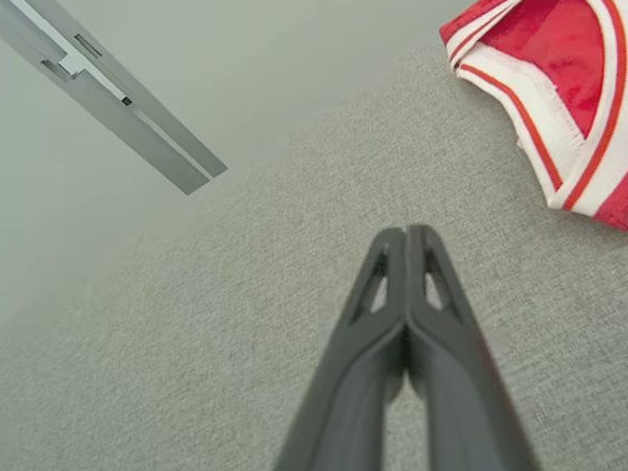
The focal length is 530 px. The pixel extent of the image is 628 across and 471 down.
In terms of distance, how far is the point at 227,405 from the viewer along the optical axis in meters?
0.262

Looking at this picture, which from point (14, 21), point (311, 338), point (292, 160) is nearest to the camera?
point (311, 338)

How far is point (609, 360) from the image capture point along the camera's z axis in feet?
0.534

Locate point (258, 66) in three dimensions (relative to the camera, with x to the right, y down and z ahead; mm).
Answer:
(-76, -228, 724)

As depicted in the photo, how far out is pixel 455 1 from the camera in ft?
2.180

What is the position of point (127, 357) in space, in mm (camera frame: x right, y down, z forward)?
(-115, 75, 354)

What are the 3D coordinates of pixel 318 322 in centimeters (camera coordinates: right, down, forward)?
(0.2, 4.1, 25.7)

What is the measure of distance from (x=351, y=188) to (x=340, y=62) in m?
0.459

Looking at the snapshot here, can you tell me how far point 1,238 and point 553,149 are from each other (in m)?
0.883

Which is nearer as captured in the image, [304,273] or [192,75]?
[304,273]

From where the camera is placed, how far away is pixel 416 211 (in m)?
0.262

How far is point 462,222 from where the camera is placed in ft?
0.776

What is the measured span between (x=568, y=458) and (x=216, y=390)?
0.172 m

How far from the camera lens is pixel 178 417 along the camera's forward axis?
28.2cm

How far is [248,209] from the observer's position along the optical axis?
0.383 meters

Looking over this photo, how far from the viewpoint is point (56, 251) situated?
2.923 ft

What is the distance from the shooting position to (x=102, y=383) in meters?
0.353

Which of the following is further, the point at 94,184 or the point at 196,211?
the point at 94,184

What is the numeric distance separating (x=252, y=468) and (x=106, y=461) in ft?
0.357

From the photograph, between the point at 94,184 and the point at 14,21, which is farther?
the point at 94,184

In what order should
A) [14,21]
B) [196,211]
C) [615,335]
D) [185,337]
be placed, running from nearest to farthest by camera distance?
[615,335], [185,337], [196,211], [14,21]

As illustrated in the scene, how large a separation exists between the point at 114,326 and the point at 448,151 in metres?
0.265

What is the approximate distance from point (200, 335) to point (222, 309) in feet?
0.059
